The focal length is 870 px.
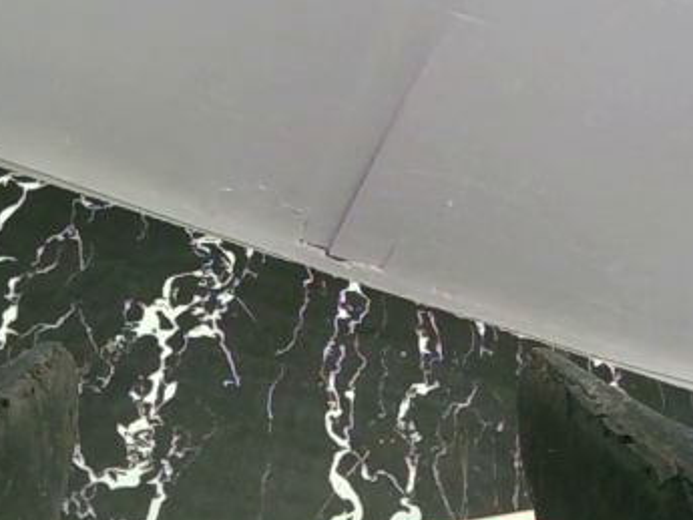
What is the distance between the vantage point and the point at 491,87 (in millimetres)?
549

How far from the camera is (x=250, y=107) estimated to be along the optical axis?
1.914 ft

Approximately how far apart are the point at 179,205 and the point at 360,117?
0.542 ft

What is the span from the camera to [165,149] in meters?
0.619

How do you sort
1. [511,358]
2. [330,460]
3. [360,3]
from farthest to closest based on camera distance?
1. [511,358]
2. [330,460]
3. [360,3]

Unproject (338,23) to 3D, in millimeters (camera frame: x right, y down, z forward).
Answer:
(-6, -144, 529)

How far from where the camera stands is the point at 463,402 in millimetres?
629

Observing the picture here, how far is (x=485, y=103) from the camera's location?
558mm

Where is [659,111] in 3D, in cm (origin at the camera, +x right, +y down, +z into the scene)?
(19.5, -9.3, 55.0)

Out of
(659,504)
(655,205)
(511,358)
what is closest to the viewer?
(659,504)

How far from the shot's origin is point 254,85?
1.871ft

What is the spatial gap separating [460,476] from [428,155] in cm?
21.8

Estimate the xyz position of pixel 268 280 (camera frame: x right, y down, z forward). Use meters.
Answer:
(-0.059, 0.015, 0.640)

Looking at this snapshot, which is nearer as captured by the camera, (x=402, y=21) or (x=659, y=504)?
(x=659, y=504)

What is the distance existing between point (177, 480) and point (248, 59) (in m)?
0.267

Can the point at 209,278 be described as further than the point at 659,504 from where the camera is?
Yes

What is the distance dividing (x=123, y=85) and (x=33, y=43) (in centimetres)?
6.5

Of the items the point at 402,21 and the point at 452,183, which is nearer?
the point at 402,21

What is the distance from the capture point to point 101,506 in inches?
19.55

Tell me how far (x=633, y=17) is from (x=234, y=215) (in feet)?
1.012

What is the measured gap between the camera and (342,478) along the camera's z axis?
1.835ft

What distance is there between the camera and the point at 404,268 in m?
0.678

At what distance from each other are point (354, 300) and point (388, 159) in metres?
0.116
